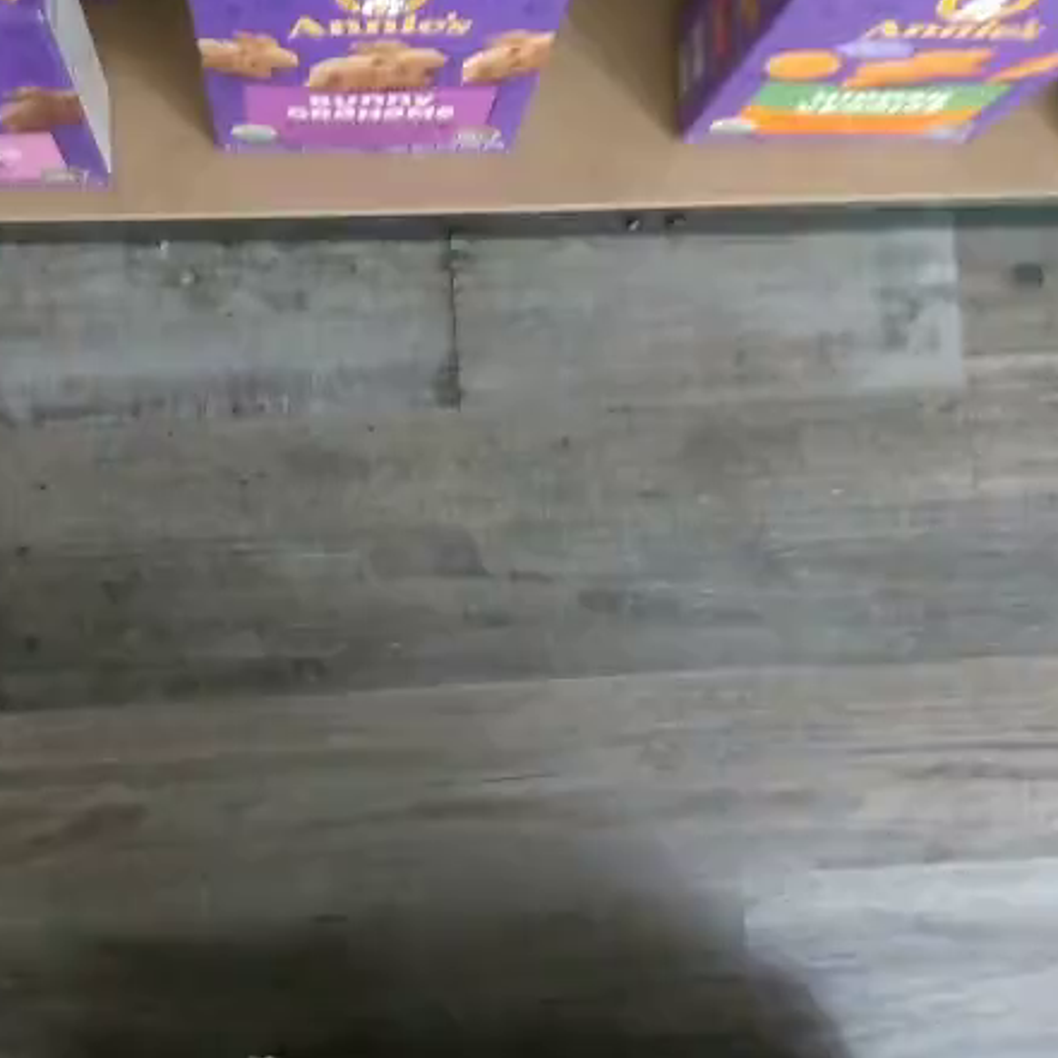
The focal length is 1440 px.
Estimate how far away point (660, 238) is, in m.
0.760
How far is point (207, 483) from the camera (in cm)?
73.6
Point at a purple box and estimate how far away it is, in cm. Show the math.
Position in the image: (356, 32)
Opposite edges: (197, 32), (555, 32)
Apparent span = 555 - 197 = 358 px
Real span: about 13.6 cm
Distance = focal length * real span / apparent span = 1440 * 13.6 / 358 = 54.7 cm
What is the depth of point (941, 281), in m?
0.763
